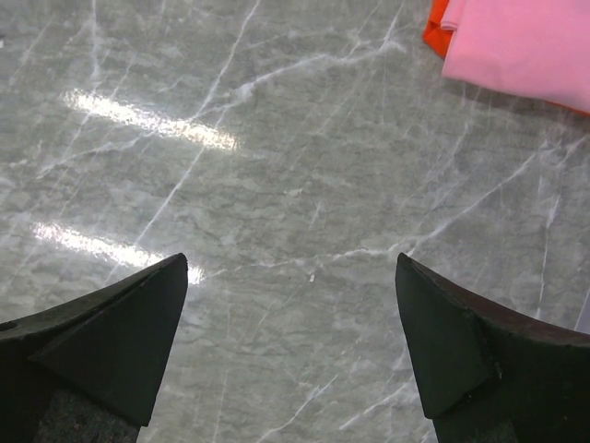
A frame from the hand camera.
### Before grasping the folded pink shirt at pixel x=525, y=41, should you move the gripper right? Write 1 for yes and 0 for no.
1

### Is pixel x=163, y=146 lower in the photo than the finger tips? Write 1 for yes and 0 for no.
0.

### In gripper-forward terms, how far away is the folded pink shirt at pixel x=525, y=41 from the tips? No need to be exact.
8 inches.

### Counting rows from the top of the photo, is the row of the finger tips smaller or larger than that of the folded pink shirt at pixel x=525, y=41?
Larger.

